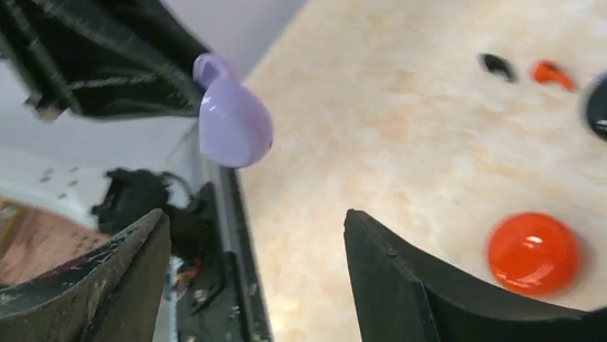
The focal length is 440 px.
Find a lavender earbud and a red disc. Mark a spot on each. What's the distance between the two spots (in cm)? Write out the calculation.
Lavender earbud: at (235, 120), depth ≈ 18.7 cm
Red disc: at (534, 252), depth ≈ 24.0 cm
Difference in the image plane ≈ 17.5 cm
Depth difference = 24.0 - 18.7 = 5.3 cm
Distance = sqrt(difference in the image plane^2 + depth difference^2) = sqrt(17.5^2 + 5.3^2) = 18.3 cm
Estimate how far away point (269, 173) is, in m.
0.55
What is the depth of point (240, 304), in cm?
47.6
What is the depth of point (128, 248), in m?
0.11
